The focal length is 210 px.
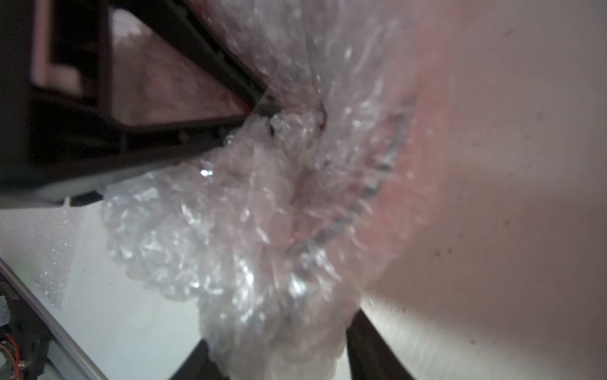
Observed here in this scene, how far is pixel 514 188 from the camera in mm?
108

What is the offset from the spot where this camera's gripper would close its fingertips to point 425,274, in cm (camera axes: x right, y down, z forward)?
(7.4, -0.6, 2.7)

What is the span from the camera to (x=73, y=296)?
0.237 meters

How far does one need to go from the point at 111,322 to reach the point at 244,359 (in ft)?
0.790

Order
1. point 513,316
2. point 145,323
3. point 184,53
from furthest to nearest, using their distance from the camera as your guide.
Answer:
point 145,323, point 513,316, point 184,53

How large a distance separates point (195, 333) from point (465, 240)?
0.206 metres

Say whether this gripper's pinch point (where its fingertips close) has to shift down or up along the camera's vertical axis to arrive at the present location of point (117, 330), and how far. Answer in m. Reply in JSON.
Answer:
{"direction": "down", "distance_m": 0.080}

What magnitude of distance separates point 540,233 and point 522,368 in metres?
0.064

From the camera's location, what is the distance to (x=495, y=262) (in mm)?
111

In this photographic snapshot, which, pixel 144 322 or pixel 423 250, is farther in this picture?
pixel 144 322

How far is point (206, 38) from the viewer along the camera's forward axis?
76mm

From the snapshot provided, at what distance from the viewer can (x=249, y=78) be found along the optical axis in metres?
0.088

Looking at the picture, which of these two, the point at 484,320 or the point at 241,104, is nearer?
the point at 241,104

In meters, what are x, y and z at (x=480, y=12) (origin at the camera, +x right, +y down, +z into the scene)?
(0.099, -0.089, 0.114)

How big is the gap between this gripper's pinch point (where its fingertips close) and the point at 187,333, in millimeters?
142

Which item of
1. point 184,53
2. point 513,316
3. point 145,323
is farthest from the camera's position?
point 145,323

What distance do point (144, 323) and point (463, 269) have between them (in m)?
0.260

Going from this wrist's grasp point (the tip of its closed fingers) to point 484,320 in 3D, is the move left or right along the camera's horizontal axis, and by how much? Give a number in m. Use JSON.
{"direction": "right", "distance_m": 0.099}

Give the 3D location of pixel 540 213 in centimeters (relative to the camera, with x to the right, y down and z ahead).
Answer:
(12.1, 1.1, 10.5)

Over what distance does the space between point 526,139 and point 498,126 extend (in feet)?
0.043

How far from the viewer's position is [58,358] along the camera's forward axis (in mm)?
241

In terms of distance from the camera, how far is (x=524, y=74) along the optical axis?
0.108 meters

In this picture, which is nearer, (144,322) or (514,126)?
(514,126)

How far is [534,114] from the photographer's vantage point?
10.6 cm

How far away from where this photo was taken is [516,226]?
108mm

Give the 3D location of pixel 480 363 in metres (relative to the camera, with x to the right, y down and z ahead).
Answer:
(0.098, 0.086, 0.113)
